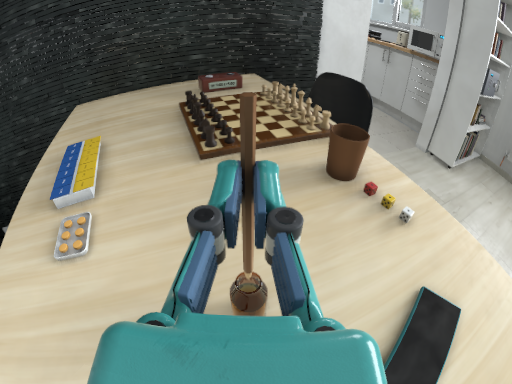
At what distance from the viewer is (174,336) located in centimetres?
5.0

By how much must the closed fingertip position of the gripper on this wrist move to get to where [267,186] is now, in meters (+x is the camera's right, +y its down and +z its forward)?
(0.010, -0.003, -0.017)

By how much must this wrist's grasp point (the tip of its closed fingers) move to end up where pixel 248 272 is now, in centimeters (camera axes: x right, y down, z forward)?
(-0.1, 6.4, 6.3)

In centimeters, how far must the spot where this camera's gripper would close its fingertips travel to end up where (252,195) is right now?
1.3

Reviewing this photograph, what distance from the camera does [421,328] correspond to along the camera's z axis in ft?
0.71

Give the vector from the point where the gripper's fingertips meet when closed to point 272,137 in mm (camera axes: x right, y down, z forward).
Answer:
(40, -118, 402)

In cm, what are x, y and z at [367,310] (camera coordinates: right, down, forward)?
(12.9, 13.7, 25.3)

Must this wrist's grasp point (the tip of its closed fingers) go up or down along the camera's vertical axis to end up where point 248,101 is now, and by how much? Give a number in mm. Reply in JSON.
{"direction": "up", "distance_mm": 42}

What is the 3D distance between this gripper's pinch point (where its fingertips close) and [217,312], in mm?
180

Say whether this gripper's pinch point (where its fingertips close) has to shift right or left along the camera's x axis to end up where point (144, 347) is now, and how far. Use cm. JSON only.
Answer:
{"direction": "left", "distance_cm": 2.0}

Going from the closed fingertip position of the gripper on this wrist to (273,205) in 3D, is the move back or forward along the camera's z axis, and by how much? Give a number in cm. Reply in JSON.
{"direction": "back", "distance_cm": 2.7}

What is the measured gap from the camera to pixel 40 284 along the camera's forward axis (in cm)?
24.9

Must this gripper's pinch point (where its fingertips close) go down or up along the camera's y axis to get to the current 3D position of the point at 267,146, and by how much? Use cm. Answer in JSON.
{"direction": "up", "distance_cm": 9.6}

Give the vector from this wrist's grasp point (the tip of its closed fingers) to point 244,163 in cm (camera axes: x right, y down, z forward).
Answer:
(-0.1, -1.6, -0.2)

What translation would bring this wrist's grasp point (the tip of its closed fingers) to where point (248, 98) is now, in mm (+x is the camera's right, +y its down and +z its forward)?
(1, -43, -25)

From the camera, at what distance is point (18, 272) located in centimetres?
25.5

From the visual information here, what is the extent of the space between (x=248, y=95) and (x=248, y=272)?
140mm

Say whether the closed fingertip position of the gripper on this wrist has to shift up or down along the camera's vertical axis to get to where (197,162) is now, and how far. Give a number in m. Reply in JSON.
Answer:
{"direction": "up", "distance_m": 0.058}
